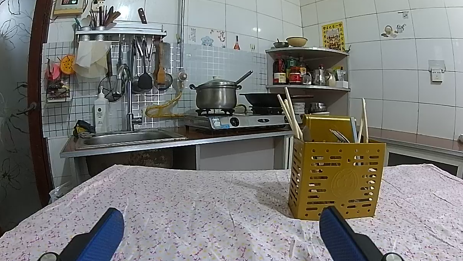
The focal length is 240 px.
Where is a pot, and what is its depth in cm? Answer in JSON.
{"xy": [215, 95], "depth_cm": 137.2}
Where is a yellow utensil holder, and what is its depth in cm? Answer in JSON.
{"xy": [340, 174], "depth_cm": 34.2}
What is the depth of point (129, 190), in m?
0.468
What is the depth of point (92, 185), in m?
0.475
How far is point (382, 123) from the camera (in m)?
1.659
